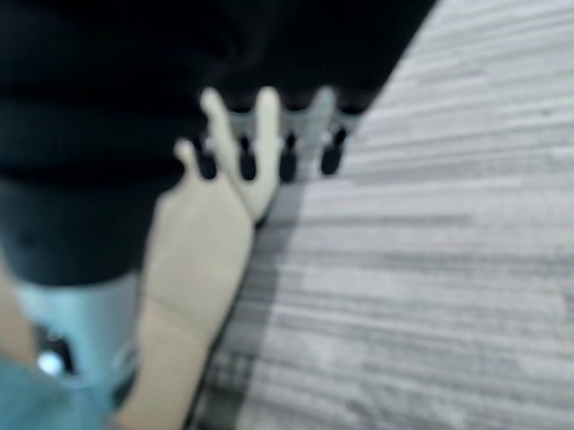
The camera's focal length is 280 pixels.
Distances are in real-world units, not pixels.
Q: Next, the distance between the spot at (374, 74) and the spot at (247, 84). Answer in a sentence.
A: From the spot at (374, 74) to the spot at (247, 84) it is 3.4 cm.
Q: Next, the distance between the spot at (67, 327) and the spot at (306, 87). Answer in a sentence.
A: From the spot at (67, 327) to the spot at (306, 87) it is 15.2 cm.
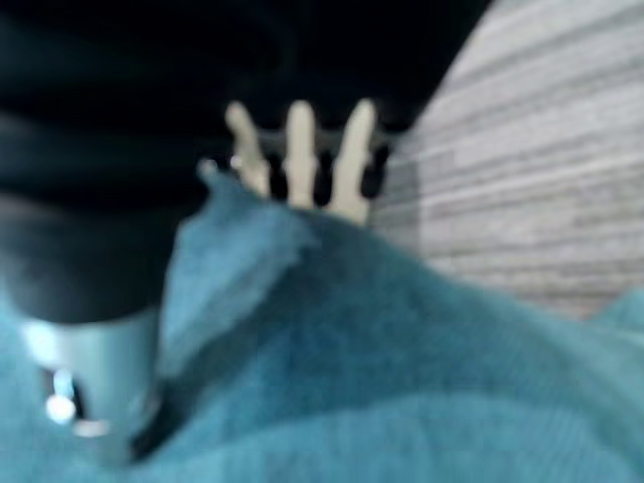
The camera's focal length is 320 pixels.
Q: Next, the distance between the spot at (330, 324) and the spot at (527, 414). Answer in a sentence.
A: From the spot at (330, 324) to the spot at (527, 414) it is 4.0 cm.
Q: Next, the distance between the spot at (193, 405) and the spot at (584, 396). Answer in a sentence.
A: From the spot at (193, 405) to the spot at (584, 396) it is 7.8 cm.
